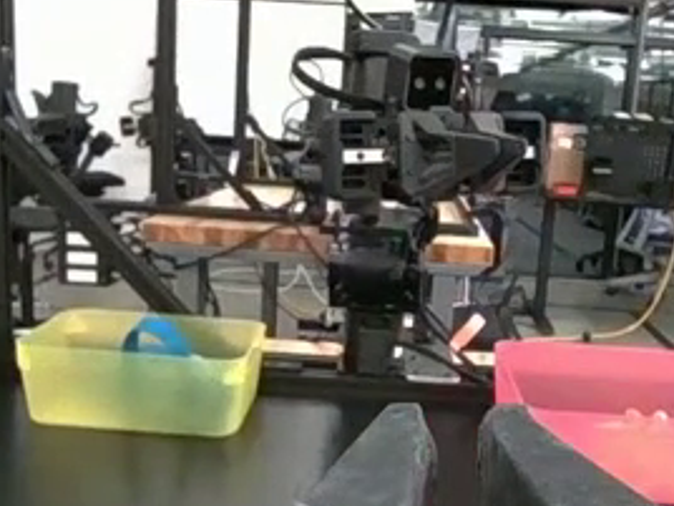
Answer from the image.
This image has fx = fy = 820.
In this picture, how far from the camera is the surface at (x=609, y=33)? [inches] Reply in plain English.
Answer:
Along the camera's viewing axis, the surface at (x=609, y=33) is 149.7 in out.
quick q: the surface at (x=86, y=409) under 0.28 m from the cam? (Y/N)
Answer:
N
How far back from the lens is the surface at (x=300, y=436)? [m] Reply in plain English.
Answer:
The distance from the camera to the surface at (x=300, y=436) is 0.640 m.
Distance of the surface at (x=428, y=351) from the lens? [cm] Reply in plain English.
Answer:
The surface at (x=428, y=351) is at a depth of 79.2 cm.
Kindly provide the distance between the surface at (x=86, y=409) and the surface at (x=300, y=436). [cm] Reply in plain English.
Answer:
The straight-line distance between the surface at (x=86, y=409) and the surface at (x=300, y=436) is 17.2 cm.
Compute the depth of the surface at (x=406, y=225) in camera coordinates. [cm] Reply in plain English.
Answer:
From the lens, the surface at (x=406, y=225) is about 71.9 cm away.
